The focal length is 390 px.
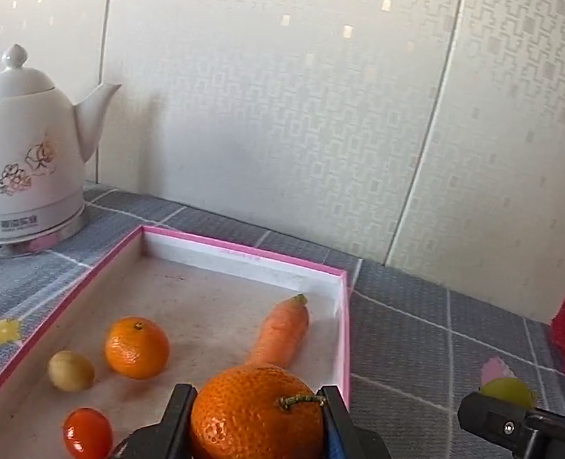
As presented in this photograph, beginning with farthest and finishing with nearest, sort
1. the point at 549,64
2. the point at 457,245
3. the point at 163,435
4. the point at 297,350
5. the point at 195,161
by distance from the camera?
the point at 195,161 > the point at 457,245 > the point at 549,64 > the point at 297,350 > the point at 163,435

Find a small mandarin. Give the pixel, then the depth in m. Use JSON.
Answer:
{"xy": [137, 346], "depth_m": 0.209}

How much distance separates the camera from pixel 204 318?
0.938 ft

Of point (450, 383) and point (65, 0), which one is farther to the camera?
point (65, 0)

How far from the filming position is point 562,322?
1.094 feet

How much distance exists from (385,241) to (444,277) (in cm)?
8.1

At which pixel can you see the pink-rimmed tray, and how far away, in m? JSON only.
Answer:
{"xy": [344, 332], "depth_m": 0.257}

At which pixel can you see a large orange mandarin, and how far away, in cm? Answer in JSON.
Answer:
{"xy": [256, 431], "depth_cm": 8.8}

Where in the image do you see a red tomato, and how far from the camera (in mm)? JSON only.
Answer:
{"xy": [89, 435], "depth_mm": 152}

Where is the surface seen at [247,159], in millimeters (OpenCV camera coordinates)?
(-39, -78, 433)

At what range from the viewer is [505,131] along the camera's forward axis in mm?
342

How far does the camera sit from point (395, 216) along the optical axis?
41.0 centimetres

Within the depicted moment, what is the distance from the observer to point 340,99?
0.382 metres

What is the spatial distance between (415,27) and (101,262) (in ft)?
1.158

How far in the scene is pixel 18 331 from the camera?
228mm

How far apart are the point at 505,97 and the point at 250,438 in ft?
1.260

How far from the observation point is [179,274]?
32.9cm

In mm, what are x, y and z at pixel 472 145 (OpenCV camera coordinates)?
(190, -91, 359)

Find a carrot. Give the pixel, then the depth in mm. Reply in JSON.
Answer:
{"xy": [280, 336], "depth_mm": 248}

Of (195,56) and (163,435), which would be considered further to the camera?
(195,56)

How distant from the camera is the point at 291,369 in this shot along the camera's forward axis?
0.253 m

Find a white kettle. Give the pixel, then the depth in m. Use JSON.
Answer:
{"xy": [15, 166], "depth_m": 0.282}

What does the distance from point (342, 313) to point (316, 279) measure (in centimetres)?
5.8
